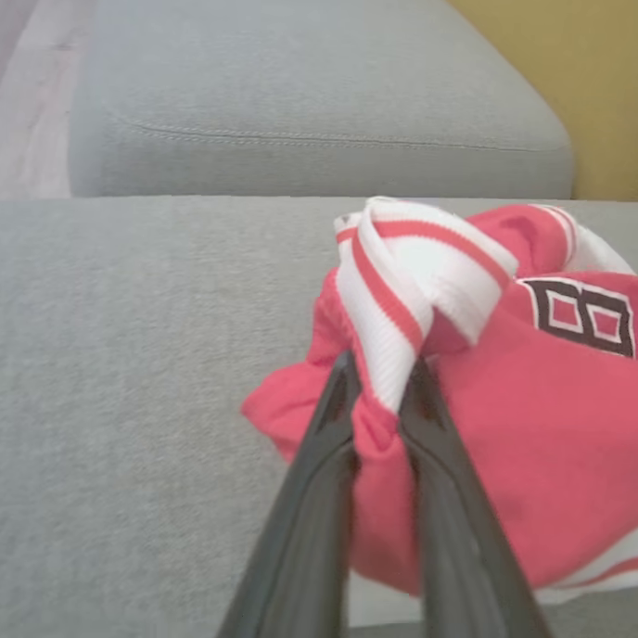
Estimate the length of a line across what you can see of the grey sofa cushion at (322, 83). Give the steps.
Actual span ≈ 52.8 cm
Endpoints: (80, 82), (529, 84)
Span in the image = √((529 - 80)² + (84 - 82)²) = 449 px
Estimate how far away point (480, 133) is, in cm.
49.3
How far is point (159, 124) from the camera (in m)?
0.383
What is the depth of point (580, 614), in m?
0.162
